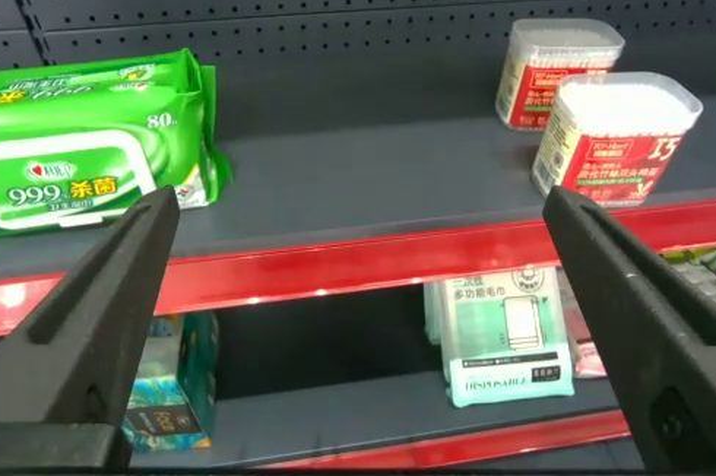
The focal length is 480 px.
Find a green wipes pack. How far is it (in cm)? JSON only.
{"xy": [38, 146], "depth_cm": 29.2}
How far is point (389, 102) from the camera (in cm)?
47.8
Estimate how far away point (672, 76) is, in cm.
50.3
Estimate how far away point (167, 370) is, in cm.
49.4
